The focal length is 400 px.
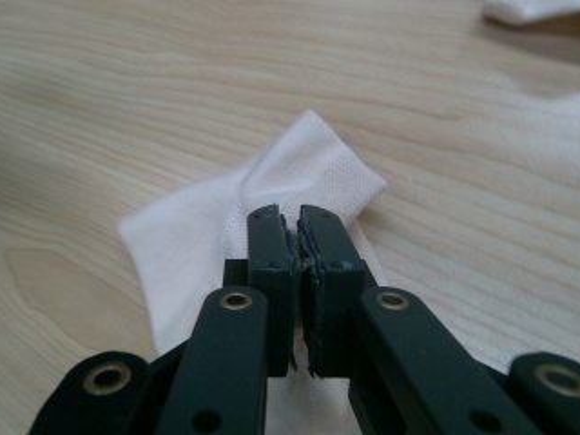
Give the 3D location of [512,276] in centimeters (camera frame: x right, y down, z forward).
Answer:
(6.7, 1.8, 12.5)

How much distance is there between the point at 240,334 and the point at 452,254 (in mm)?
93

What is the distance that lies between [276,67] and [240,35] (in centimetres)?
3.7

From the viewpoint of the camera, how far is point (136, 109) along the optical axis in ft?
0.63

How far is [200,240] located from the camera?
119mm

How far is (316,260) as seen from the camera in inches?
3.21

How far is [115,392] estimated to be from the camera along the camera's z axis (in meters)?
0.05

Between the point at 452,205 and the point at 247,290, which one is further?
the point at 452,205

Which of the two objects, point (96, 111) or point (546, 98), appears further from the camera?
point (96, 111)

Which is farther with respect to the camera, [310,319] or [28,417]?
[28,417]

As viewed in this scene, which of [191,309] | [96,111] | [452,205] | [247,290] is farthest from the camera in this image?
[96,111]

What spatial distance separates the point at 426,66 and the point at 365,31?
3.8 centimetres

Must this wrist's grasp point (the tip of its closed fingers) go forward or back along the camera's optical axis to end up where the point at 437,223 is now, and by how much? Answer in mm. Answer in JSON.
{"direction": "forward", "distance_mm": 24}

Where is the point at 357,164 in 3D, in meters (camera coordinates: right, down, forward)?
(0.019, -0.016, 0.117)

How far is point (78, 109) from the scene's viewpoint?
0.654 ft

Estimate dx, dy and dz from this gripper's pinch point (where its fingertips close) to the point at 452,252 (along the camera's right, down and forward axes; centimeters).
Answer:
(5.2, 0.5, 1.8)

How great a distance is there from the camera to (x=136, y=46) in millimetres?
219

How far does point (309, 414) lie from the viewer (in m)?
0.11

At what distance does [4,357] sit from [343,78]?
17.7cm

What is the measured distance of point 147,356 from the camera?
11.4cm

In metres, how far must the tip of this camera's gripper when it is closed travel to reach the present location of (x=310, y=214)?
0.02

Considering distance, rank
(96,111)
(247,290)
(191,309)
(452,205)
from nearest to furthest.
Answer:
1. (247,290)
2. (191,309)
3. (452,205)
4. (96,111)

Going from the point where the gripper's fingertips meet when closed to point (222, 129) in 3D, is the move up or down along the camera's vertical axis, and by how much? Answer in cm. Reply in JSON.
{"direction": "up", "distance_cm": 4.6}

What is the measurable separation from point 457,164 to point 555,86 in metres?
0.05

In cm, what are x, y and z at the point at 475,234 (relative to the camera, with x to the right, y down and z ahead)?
(6.0, 0.6, 13.3)

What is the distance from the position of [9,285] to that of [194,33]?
158 millimetres

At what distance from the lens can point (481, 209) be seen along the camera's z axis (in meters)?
0.14
